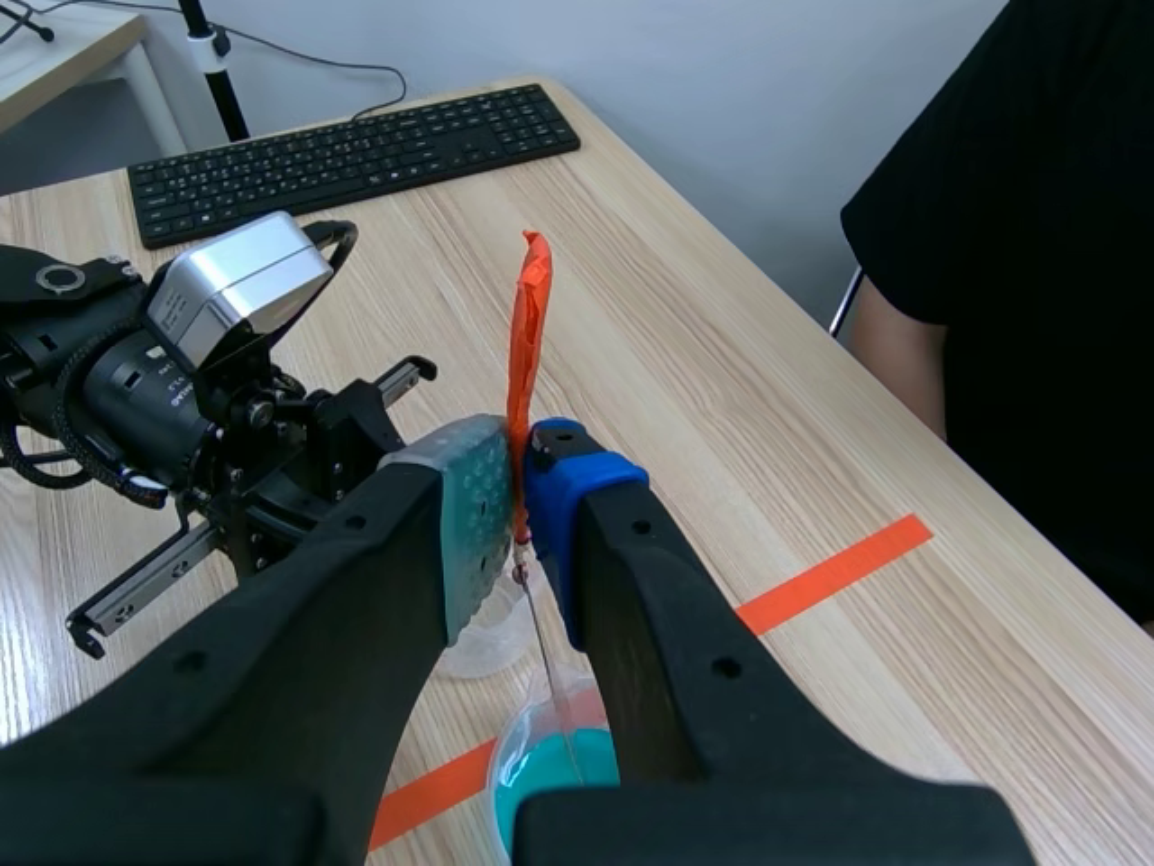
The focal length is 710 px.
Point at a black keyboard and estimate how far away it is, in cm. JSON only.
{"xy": [190, 197], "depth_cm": 63.8}
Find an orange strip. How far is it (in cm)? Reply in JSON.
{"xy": [458, 780], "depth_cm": 36.0}
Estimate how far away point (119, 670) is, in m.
0.388
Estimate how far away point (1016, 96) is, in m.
0.445
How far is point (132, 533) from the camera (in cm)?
44.3
